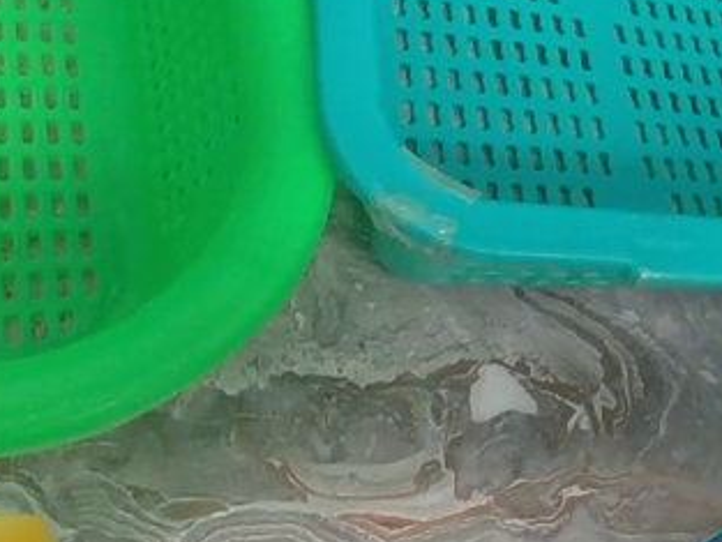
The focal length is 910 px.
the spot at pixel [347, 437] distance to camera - 0.263 meters
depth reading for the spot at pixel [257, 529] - 0.248 meters
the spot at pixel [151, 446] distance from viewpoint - 0.251 meters
